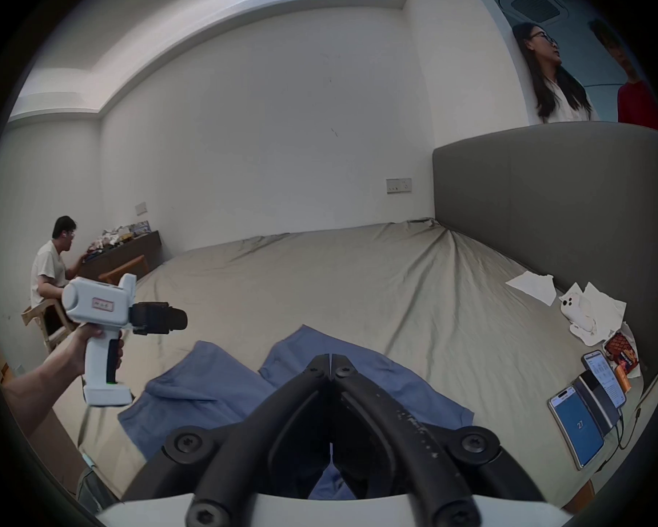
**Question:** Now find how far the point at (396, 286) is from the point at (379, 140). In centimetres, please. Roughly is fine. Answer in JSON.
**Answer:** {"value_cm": 106}

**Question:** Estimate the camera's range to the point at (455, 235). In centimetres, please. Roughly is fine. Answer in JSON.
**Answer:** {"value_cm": 94}

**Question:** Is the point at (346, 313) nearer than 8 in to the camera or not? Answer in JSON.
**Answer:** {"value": false}

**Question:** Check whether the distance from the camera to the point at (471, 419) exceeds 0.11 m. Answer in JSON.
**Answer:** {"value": true}

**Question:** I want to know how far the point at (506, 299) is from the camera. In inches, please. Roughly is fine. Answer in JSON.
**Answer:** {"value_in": 16}

